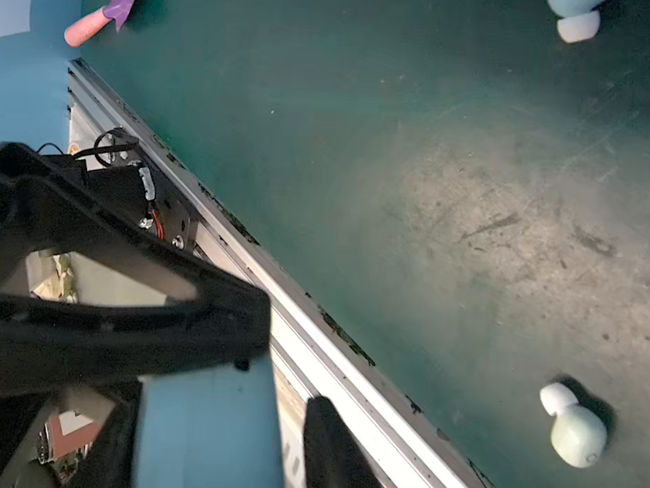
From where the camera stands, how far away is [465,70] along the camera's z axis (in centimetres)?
22.3

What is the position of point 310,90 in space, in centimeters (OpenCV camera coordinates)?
(-0.9, -9.0, 28.6)

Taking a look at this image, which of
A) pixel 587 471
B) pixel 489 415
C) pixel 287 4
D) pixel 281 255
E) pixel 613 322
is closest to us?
pixel 613 322

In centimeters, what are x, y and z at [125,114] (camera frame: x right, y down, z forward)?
(-22.7, -13.8, 48.1)

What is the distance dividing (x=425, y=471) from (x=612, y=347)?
0.395 feet

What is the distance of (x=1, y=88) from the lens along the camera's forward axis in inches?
21.33

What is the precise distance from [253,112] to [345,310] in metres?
0.141

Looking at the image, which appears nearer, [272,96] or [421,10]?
[421,10]

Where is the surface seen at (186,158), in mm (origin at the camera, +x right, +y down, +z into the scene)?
(-126, -73, 402)

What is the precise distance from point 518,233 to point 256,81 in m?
0.187

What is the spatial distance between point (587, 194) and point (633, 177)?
0.015m

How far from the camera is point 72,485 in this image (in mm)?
76

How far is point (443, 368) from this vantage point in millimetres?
267

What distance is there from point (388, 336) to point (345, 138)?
107 millimetres

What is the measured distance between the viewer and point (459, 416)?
267 millimetres

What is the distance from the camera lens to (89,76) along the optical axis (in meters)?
0.546

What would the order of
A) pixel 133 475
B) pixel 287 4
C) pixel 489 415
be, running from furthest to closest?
pixel 287 4, pixel 489 415, pixel 133 475

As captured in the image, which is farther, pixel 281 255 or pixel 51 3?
pixel 51 3

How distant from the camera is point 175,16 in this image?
1.226 feet

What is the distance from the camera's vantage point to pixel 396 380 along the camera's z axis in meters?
0.288

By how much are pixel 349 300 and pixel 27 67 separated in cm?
55.9

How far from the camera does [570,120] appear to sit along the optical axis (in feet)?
0.665

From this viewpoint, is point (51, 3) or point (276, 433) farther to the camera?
point (51, 3)
